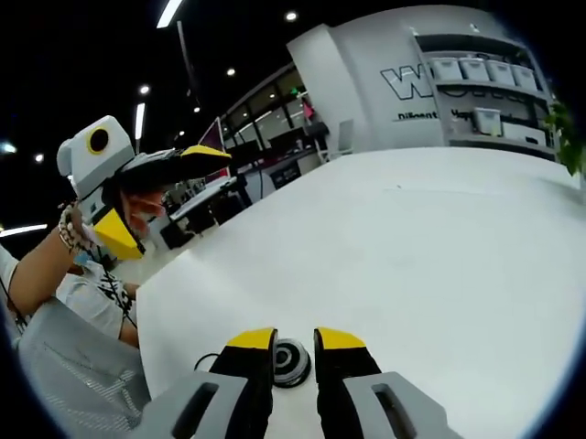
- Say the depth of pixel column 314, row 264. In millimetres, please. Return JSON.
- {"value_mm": 266}
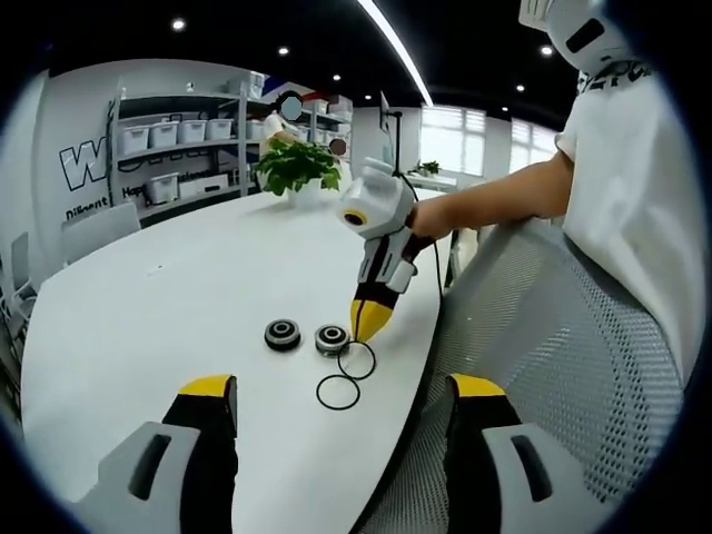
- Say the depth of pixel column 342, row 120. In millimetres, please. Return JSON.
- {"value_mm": 3893}
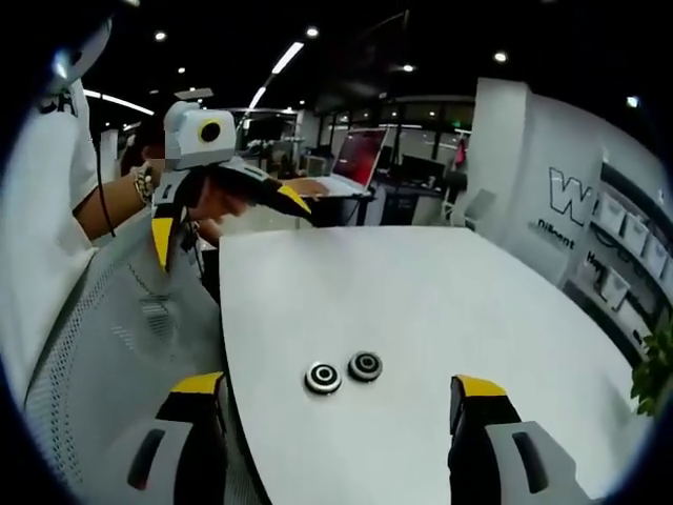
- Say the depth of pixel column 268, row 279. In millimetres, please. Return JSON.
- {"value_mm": 423}
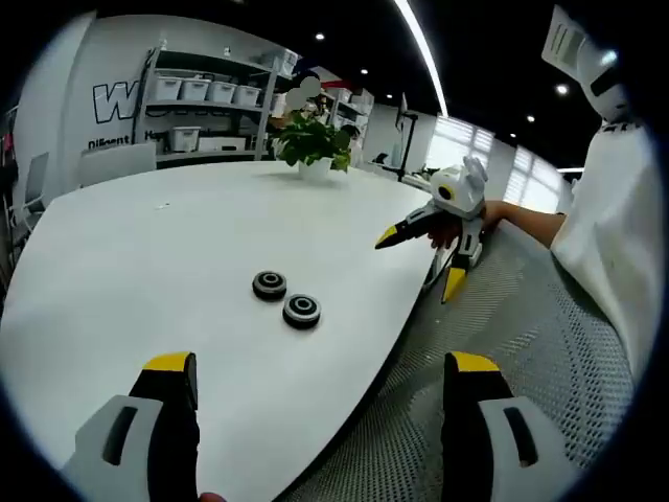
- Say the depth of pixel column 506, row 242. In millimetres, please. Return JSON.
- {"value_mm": 249}
